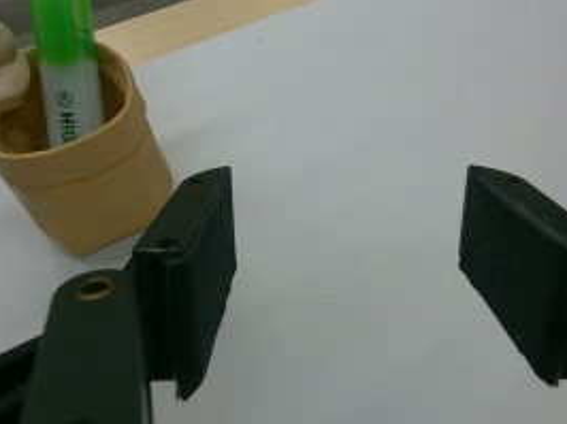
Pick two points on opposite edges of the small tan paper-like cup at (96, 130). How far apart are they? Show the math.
Physical size: about 6.3 cm
Endpoints: (16, 194), (140, 96)
Size in the image = sqrt((140 - 16)^2 + (194 - 96)^2) = 158 px
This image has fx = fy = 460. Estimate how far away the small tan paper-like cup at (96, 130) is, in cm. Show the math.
Distance = focal length * physical size / size in the image = 460 * 6.3 / 158 = 18.3 cm
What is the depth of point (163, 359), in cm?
7.4
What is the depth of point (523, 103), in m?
0.305
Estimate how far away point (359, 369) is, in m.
0.194
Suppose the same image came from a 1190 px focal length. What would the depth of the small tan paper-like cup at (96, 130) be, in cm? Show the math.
Distance = focal length * physical size / size in the image = 1190 * 6.3 / 158 = 47.4 cm
